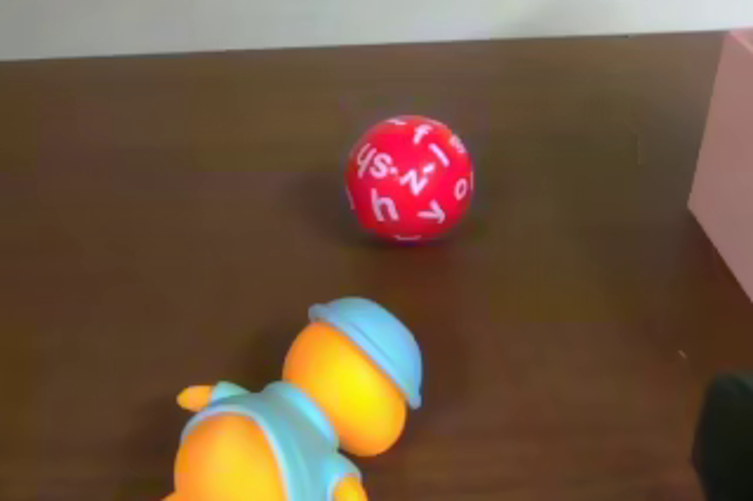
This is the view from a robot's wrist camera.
- In a nearest-first ordering of the ball and the duck by distance from the camera, would placing the duck second be correct or wrong?
- wrong
- Suppose the duck were placed in the ball's spot. Would it appear larger in the camera image than it does now?
- no
- Passing an item from the spot of the duck to the spot of the ball, which image direction does it move: left or right?
- right
- Would it be a mistake to describe the ball as being to the right of the duck in this photo?
- no
